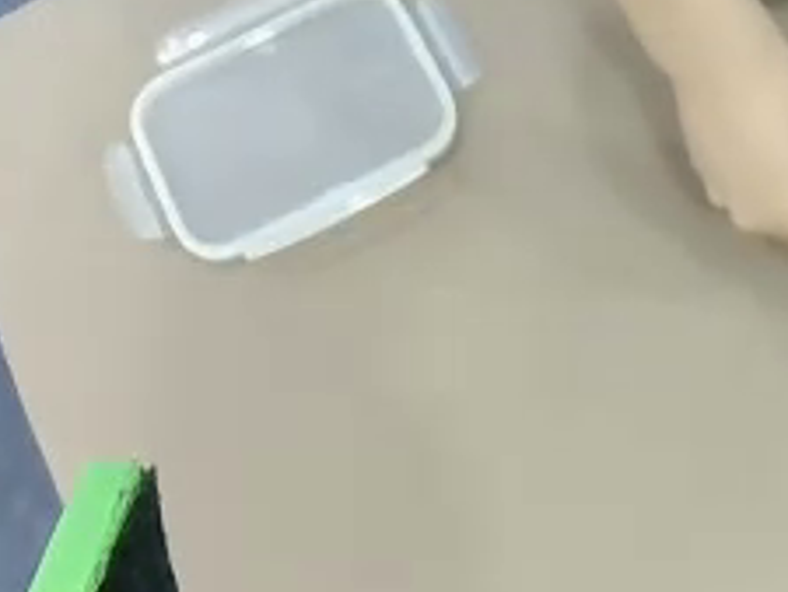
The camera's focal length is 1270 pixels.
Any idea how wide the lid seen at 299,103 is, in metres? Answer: 0.214 m
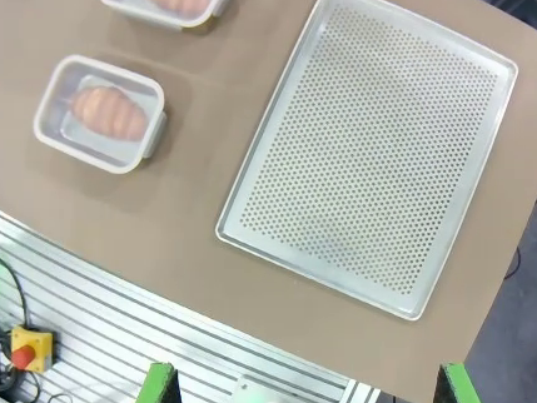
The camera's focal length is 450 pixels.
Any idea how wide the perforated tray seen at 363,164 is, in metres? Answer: 0.308 m
